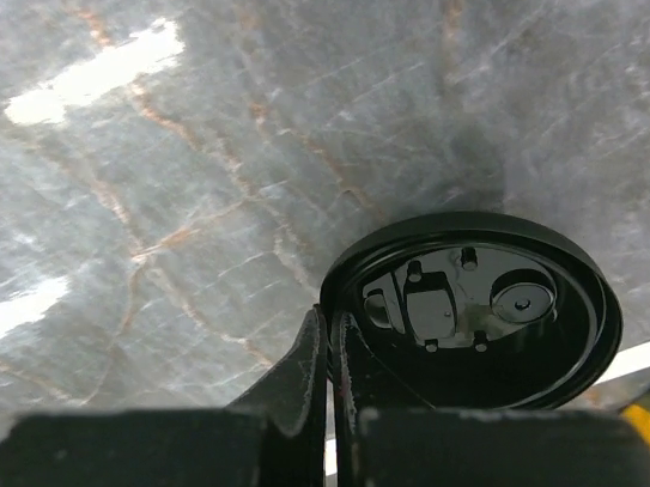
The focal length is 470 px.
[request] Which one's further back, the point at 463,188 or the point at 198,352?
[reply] The point at 198,352
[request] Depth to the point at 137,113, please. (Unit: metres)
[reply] Roughly 0.118 meters
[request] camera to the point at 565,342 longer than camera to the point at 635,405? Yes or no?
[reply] No
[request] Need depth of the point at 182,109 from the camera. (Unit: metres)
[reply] Roughly 0.119 meters
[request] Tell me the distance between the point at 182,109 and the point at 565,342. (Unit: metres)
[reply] Roughly 0.134 meters
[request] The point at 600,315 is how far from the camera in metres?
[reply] Roughly 0.138 meters
